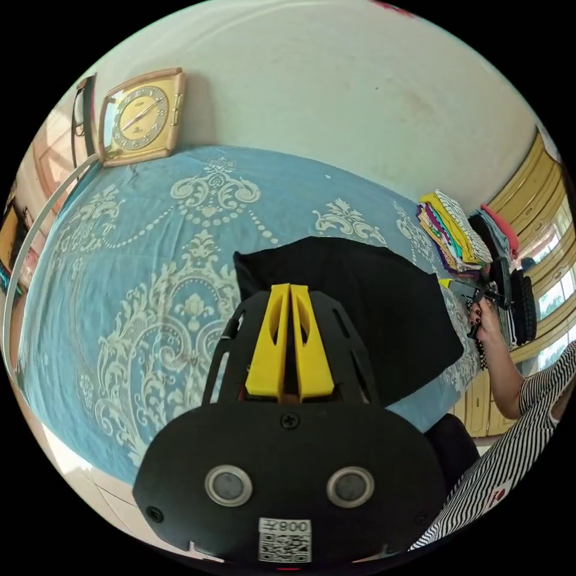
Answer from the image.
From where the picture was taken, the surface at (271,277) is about 42.7 cm away.
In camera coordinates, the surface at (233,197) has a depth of 54.4 cm.
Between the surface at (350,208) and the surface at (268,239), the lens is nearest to the surface at (268,239).
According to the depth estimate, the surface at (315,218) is 60.0 cm from the camera.
